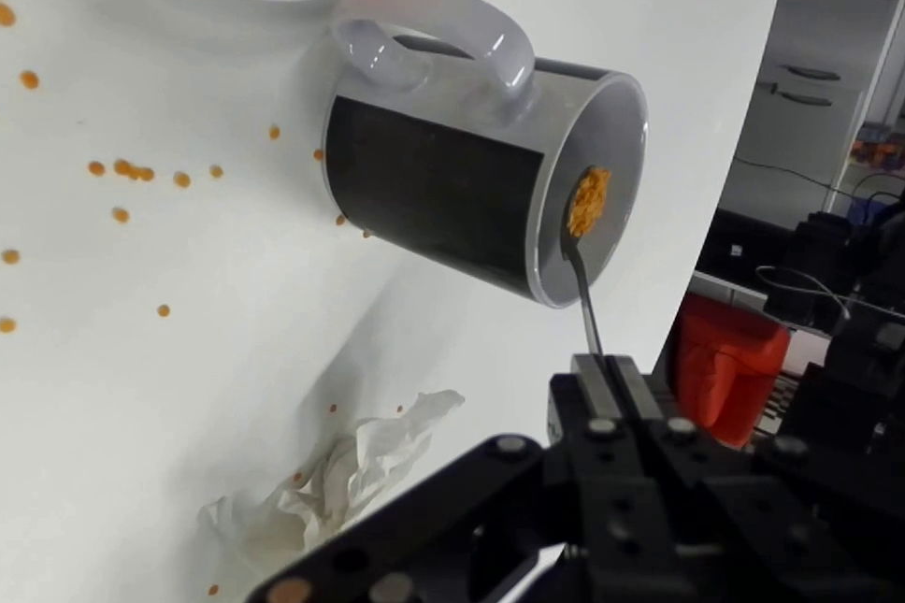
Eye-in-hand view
Determine the physical width of the dark mug. (in meters)
0.127m wide.
